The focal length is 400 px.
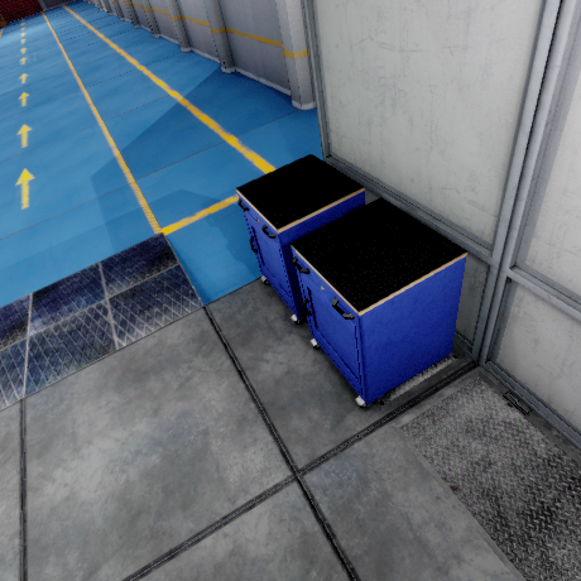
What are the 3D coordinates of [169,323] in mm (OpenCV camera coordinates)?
(-1296, 346, 4229)

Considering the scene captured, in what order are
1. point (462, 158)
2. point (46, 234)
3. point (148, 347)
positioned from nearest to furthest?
point (462, 158) < point (148, 347) < point (46, 234)

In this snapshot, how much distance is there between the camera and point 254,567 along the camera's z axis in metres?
2.70

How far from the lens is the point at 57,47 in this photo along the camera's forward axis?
62.7ft

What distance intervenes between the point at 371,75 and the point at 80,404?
12.3ft

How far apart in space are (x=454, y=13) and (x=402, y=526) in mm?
2984

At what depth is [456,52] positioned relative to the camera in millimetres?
2179

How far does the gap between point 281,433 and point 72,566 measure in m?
1.70

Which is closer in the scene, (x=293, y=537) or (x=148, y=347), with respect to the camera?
(x=293, y=537)

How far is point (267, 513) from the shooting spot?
290cm

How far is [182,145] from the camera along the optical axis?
7753 millimetres

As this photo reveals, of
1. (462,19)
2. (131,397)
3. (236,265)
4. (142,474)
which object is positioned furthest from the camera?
(236,265)

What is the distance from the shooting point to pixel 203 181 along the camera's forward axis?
6616mm

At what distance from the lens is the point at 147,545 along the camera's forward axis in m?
2.86

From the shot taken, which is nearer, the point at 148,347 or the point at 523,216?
the point at 523,216

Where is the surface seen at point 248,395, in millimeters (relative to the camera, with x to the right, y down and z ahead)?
(-380, 889, 3526)

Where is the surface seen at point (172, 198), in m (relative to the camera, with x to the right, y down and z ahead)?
(-1.96, -1.52, 6.40)

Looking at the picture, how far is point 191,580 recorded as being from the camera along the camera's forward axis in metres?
2.70

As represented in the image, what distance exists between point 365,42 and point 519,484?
10.0 feet

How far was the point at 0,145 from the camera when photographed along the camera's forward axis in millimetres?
9907

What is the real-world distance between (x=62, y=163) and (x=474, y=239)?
8.67 m

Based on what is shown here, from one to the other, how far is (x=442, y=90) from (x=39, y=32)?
3349cm

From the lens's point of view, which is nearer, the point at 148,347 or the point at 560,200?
the point at 560,200
